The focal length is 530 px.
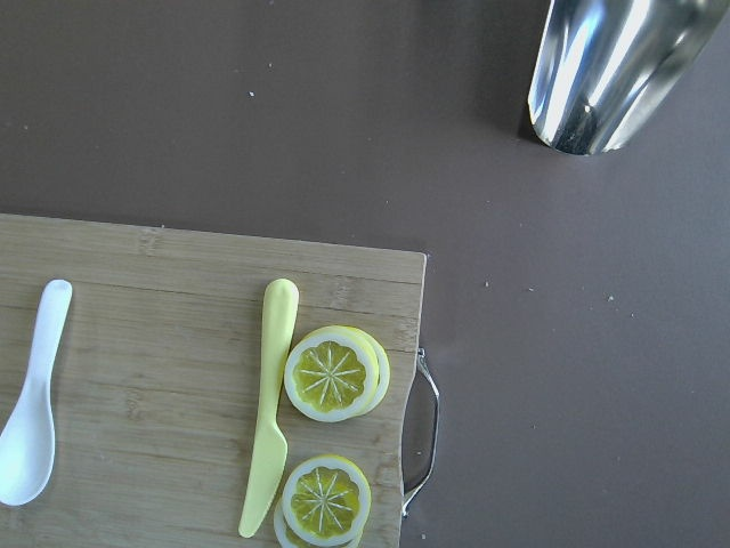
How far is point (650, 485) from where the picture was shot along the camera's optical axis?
0.35 meters

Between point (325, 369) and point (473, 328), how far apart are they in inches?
4.08

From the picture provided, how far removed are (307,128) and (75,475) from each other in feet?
0.95

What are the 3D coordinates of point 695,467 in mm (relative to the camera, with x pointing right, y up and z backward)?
(218, -129, -348)

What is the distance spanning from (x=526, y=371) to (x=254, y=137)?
0.24m

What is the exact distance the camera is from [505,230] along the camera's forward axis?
0.35m

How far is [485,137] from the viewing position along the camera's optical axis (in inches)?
13.95

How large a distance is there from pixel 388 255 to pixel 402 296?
2.8 centimetres

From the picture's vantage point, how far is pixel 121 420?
1.184ft

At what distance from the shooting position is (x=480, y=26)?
13.91 inches

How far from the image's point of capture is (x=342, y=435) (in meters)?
0.35

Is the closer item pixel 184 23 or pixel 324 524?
pixel 324 524

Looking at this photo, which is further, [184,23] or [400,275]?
[184,23]

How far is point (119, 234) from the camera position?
0.36 metres

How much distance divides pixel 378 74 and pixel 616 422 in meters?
0.28

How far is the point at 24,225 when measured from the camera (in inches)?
14.28

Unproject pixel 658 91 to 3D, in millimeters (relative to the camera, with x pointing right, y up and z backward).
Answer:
(178, 110, -320)

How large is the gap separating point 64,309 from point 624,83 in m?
0.39

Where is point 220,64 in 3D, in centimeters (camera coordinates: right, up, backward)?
(-10.2, 14.5, -36.8)

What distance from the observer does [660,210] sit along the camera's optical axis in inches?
13.64
